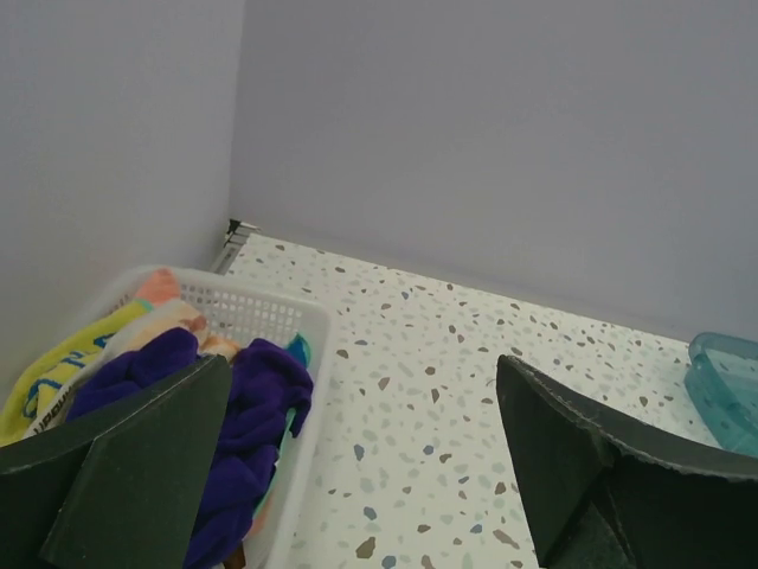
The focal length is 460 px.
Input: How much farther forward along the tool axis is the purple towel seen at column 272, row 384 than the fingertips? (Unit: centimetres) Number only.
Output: 15.5
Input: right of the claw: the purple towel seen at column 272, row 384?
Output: no
